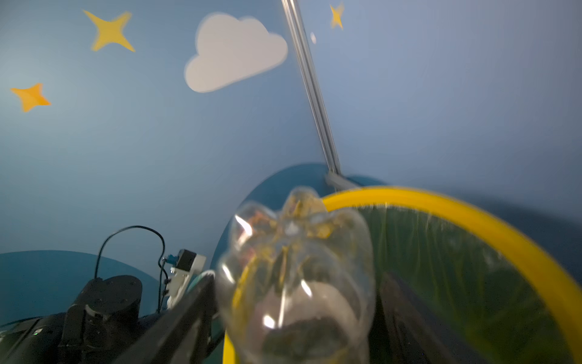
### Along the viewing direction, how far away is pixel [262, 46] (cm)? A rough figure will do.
56 cm

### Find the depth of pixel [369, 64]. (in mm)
455 mm

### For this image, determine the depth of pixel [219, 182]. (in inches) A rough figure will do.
24 in

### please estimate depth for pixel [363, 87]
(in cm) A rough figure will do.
50 cm

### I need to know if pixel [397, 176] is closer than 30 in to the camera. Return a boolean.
True

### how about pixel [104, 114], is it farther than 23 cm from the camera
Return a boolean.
True

